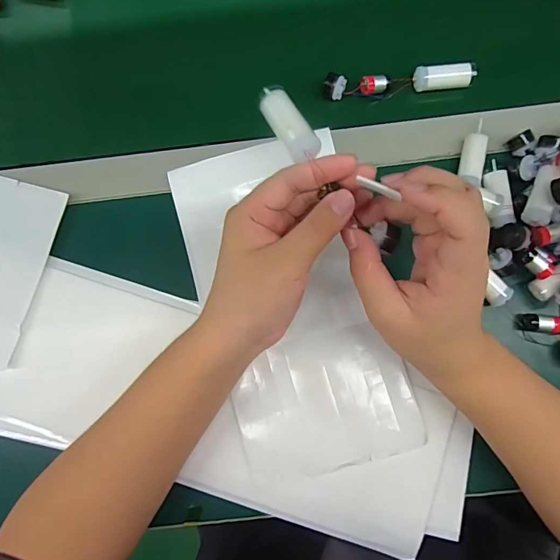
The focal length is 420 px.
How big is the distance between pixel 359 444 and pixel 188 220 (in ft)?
0.81

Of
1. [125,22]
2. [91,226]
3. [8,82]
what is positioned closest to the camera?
[91,226]

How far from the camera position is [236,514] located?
0.36 m

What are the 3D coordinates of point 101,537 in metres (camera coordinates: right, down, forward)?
(-0.120, 0.174, 0.284)

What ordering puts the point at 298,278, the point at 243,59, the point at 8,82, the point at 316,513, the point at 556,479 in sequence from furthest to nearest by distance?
the point at 243,59
the point at 8,82
the point at 316,513
the point at 556,479
the point at 298,278

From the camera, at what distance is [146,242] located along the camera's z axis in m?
0.39

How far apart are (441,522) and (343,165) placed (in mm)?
303

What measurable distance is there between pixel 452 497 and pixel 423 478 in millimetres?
29

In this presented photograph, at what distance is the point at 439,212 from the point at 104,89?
42.6cm

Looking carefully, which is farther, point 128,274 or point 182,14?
point 182,14

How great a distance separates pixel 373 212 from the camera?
0.28 meters

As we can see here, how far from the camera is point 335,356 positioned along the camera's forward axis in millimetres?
367

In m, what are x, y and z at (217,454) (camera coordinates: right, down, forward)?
(-0.054, 0.150, 0.360)

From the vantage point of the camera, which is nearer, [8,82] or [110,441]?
[110,441]

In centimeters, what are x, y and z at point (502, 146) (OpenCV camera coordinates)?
(20.5, -12.3, 38.7)

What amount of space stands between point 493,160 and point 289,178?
21.6 centimetres

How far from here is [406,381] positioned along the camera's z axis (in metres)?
0.36

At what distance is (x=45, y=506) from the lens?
0.955 ft

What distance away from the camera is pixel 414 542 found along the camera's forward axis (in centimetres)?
35.2

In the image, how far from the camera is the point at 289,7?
0.57 metres

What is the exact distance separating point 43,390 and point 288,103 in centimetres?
31.9

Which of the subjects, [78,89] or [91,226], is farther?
[78,89]

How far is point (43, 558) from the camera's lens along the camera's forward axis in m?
0.28
